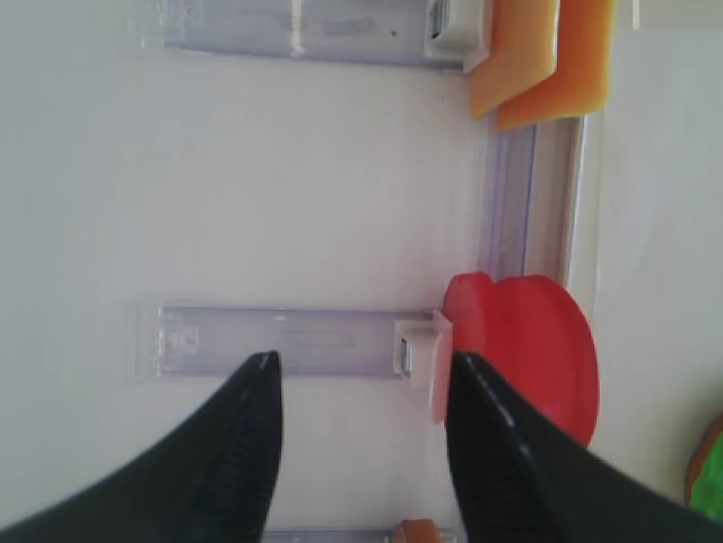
From where this photo was taken, how far away is the cheese @ (542, 58)? No need to be exact. Reply in plain English.
Answer: Roughly 0.18 m from the viewpoint.
Can you tell me which is farther away, the tomato slices @ (531, 352) or the spot at (421, 423)? Reply in plain English.
Answer: My answer is the spot at (421, 423).
What depth does the camera see the spot at (170, 278) at? No need to be exact. Reply in plain English.
Answer: The spot at (170, 278) sits about 0.26 m away.
